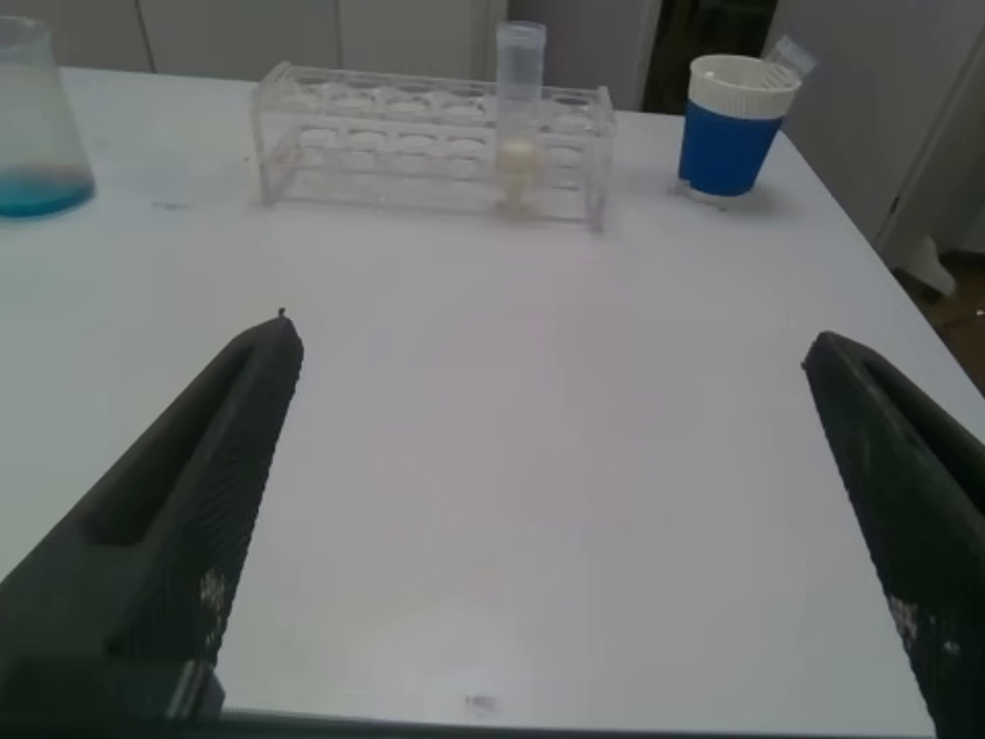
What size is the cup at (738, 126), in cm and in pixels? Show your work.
Actual span ≈ 10.1 cm
Opposite edges: (730, 196), (748, 57)
Apparent span = sqrt((748 - 730)^2 + (196 - 57)^2) = 140 px
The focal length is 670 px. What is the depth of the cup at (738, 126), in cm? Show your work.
Depth = focal length * actual span / apparent span = 670 * 10.1 / 140 = 48.3 cm
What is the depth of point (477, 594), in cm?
25.1
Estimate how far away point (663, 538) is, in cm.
27.6
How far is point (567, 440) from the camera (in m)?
0.315
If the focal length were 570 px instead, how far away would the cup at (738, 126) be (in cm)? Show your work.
Depth = focal length * actual span / apparent span = 570 * 10.1 / 140 = 41.1 cm
